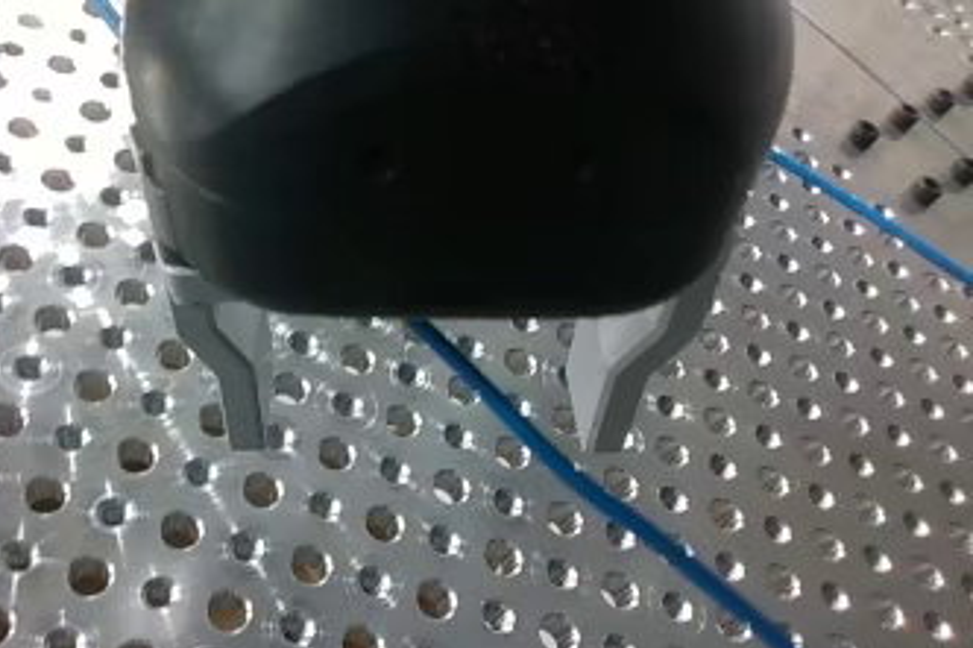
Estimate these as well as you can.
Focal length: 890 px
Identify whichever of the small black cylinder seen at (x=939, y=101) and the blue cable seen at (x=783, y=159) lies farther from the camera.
It's the small black cylinder.
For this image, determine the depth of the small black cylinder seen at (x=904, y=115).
Around 34.6 cm.
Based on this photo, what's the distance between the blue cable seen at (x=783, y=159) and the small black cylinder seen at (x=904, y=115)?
7.7 cm or so.
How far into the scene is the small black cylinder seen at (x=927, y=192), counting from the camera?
31.9 cm from the camera.
